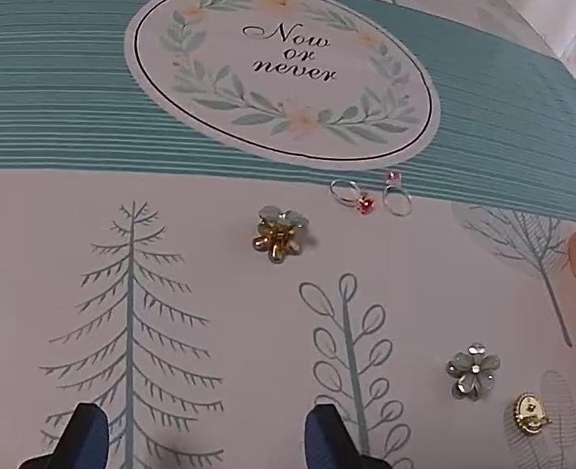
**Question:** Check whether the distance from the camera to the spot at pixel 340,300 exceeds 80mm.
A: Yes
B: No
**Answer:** A

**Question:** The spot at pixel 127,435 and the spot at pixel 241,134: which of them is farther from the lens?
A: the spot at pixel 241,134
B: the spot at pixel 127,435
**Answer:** A

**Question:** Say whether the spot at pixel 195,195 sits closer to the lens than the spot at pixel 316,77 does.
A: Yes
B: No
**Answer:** A

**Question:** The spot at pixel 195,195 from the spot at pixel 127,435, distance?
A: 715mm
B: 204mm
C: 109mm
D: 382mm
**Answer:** C

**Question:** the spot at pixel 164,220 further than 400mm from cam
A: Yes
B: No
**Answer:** B

